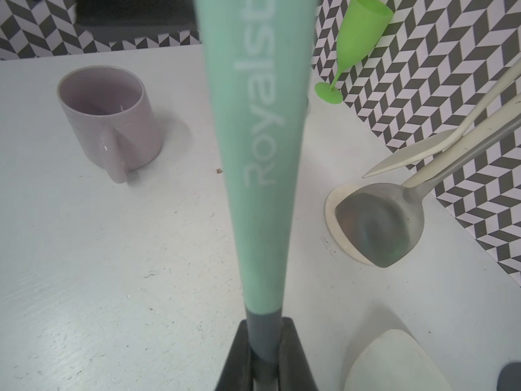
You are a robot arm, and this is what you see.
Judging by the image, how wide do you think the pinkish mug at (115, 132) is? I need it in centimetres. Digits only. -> 9.9
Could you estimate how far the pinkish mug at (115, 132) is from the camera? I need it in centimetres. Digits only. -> 27.1
